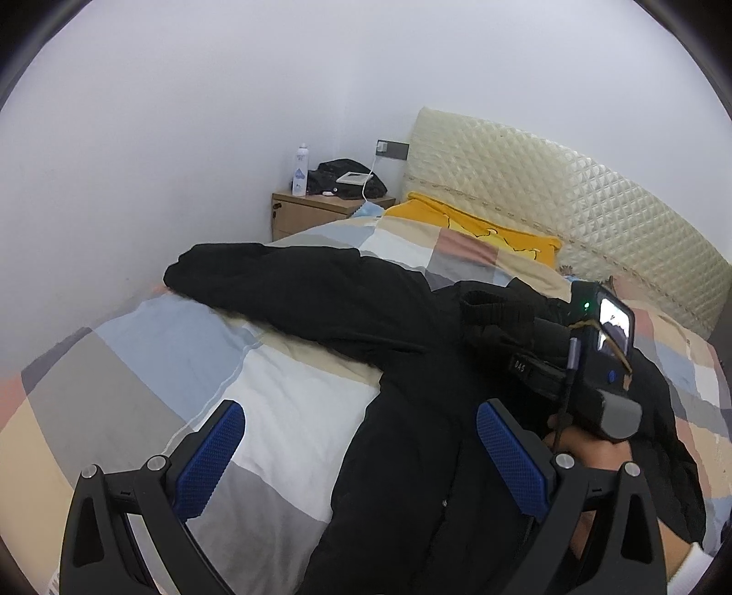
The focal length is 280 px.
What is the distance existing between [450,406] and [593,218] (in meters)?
1.06

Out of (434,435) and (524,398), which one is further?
(524,398)

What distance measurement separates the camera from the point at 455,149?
36.97 inches

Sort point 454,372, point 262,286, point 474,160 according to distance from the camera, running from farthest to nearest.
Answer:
point 474,160
point 262,286
point 454,372

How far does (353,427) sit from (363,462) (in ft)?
0.26

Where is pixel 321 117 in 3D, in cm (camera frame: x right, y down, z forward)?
(-19.8, -98.6, 111.1)

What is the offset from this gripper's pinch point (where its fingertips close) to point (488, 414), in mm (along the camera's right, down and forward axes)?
(49, 2, -34)

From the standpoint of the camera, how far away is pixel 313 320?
0.36 m

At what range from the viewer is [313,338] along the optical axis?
1.171 feet

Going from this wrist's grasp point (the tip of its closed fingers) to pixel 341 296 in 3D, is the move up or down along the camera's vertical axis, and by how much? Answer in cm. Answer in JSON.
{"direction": "up", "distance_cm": 6.6}

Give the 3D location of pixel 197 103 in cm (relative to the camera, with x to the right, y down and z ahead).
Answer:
(-54.5, -71.9, 60.6)

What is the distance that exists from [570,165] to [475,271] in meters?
0.69

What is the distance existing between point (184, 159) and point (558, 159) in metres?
1.35

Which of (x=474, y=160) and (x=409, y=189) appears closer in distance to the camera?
(x=474, y=160)

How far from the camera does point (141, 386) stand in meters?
0.25

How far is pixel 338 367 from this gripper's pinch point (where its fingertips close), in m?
0.21

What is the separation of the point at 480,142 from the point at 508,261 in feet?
1.85

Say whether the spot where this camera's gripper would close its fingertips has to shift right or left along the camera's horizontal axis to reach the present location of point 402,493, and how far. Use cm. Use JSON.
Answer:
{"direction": "right", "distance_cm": 2.8}

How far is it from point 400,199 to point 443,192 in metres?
0.20

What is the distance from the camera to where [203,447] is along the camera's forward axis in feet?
0.24

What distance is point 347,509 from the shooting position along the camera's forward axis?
16.0 cm

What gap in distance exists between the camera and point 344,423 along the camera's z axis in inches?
10.83

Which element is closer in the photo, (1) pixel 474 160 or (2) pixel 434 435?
(2) pixel 434 435

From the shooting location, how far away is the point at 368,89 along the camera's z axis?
1055 mm

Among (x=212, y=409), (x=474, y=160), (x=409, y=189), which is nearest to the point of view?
(x=212, y=409)

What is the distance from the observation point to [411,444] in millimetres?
205

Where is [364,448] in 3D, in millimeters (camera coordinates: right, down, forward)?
(2, 102, 207)
